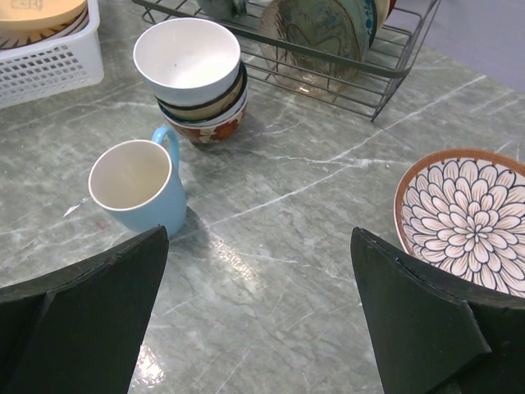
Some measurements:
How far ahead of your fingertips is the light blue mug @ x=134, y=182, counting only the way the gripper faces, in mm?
159 mm
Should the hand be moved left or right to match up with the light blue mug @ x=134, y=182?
left
